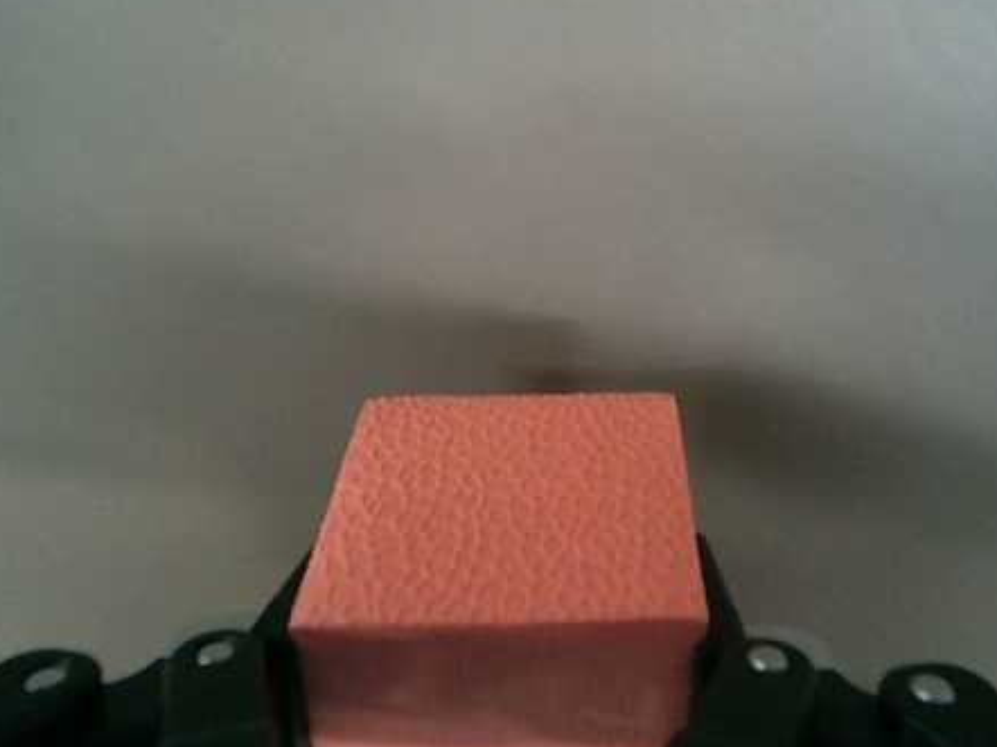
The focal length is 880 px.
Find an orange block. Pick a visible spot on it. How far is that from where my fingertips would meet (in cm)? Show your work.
Where the fingertips would meet: at (513, 602), depth ≈ 16.4 cm
Orange block: at (499, 617), depth ≈ 11.5 cm
Forward = object depth − fingertip depth = 11.5 − 16.4 = -4.9 cm
Right of the fingertips ≈ 0.1 cm
Down from the fingertips ≈ -1.6 cm
Total distance = √(forward² + right² + down²) = √((-4.9)² + 0.1² + (-1.6)²) = 5.2 cm
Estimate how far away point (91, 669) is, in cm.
10.9
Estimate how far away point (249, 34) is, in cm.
18.8
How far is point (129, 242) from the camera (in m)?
0.204
